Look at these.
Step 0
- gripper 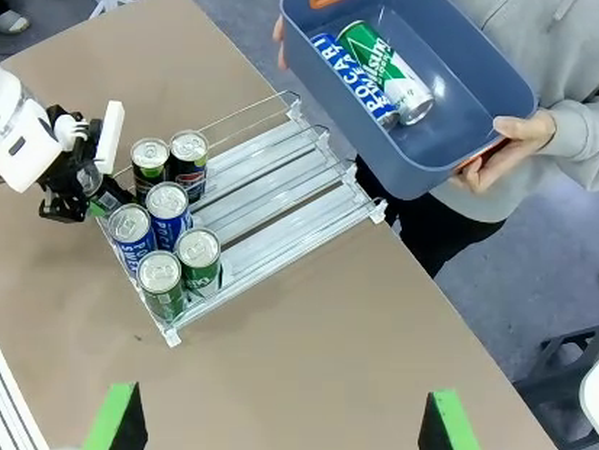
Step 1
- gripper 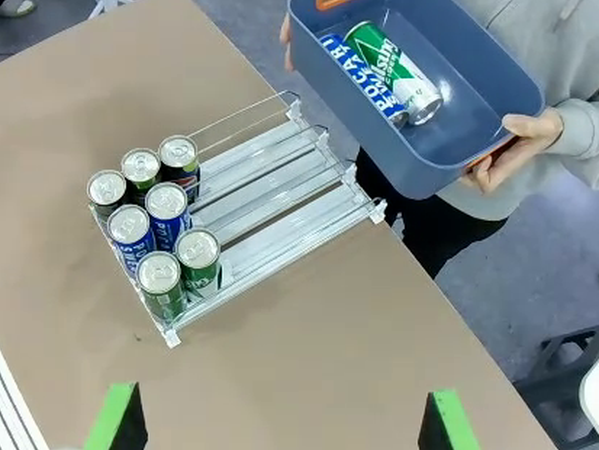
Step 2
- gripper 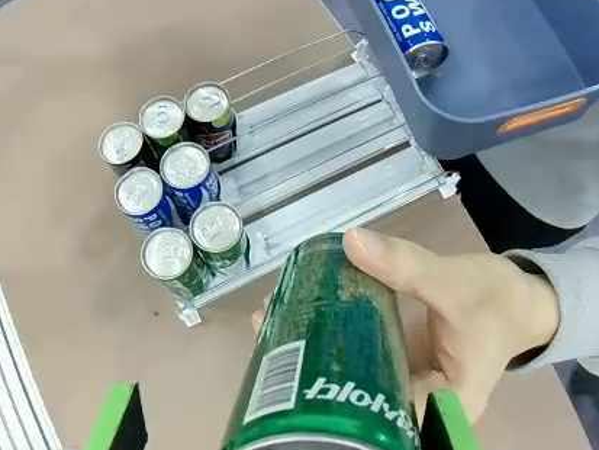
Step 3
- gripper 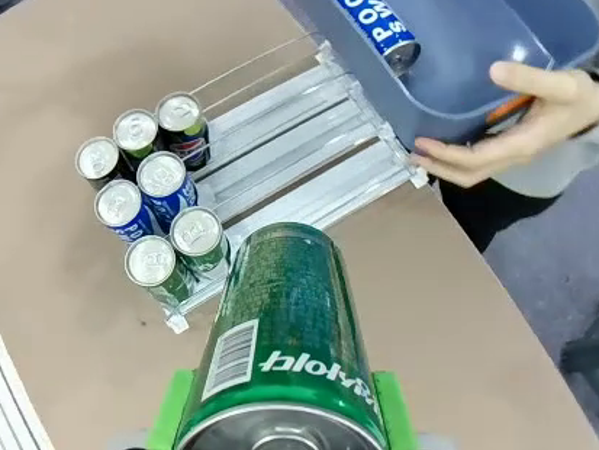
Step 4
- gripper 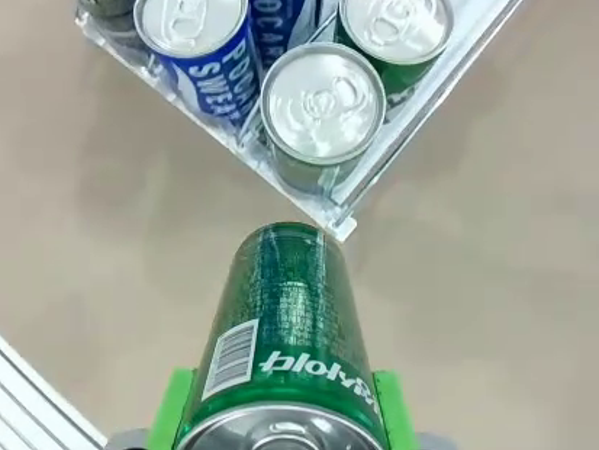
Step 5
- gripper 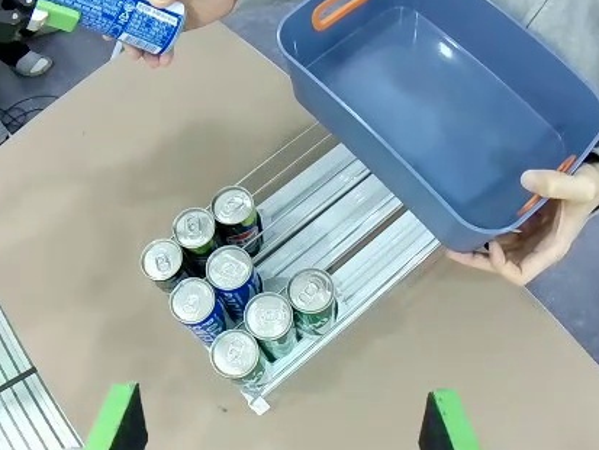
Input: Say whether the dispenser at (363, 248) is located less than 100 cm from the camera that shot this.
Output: yes
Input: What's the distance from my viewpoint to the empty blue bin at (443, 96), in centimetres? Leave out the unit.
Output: 52.3
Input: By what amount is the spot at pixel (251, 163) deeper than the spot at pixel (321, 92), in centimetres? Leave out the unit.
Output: 34.0
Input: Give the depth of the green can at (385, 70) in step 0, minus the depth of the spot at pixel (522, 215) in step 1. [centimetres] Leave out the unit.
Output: -132.4
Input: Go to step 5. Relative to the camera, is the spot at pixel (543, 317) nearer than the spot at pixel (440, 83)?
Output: no
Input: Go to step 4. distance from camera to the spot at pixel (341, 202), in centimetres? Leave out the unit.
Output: 34.3
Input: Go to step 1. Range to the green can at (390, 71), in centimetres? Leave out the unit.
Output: 63.8
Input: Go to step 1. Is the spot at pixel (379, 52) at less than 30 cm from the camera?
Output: no
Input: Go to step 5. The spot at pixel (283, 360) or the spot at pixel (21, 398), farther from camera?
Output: spot at pixel (21, 398)
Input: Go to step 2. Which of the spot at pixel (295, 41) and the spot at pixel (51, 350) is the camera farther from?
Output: spot at pixel (295, 41)
